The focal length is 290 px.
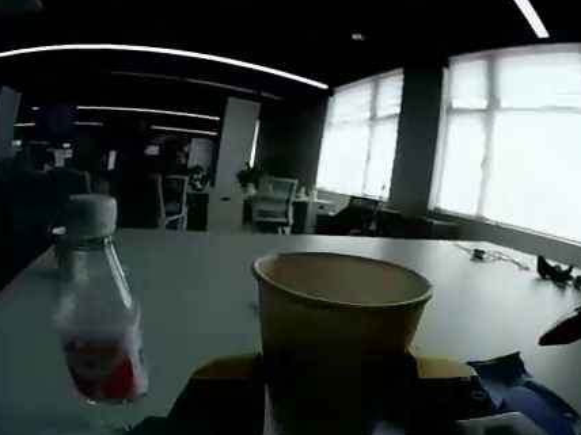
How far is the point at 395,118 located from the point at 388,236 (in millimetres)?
1574

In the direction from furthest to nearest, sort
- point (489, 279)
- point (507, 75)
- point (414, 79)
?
point (414, 79) → point (507, 75) → point (489, 279)

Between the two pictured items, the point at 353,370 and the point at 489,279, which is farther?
the point at 489,279

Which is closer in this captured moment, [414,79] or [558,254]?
[558,254]

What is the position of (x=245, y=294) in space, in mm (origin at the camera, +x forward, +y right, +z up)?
(466, -78, -128)

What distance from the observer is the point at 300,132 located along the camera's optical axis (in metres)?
5.30

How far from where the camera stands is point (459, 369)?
0.08 m

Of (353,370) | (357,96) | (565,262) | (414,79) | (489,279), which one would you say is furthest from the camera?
(357,96)

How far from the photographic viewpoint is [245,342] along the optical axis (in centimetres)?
32.0

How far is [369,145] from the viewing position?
3.70 m

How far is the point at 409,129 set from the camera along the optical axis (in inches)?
118.98

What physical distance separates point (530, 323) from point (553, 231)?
1.91 metres

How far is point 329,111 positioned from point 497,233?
3.43 metres

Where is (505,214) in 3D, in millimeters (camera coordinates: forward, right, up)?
(1946, 1811, 49)

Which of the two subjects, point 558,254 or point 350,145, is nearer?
point 558,254

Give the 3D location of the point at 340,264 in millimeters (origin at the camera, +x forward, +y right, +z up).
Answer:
(137, 24, -23)

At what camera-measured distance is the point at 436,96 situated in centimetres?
266.0

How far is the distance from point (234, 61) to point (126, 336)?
13.995 ft

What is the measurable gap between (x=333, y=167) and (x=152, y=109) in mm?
3806

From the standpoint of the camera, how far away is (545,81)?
4.963 feet

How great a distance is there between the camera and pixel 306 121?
5180 mm

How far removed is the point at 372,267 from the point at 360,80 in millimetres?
4396

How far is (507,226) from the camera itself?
188.8 cm
